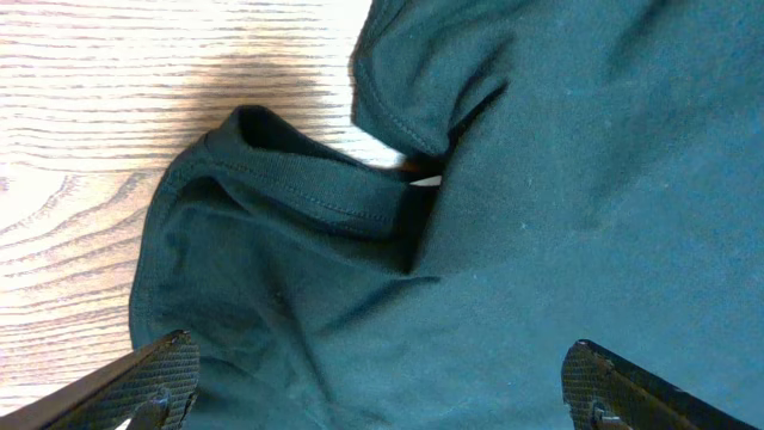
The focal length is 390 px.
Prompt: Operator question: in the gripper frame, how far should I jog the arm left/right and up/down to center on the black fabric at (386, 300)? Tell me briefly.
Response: Go 0.2 cm to the right and 7.1 cm down.

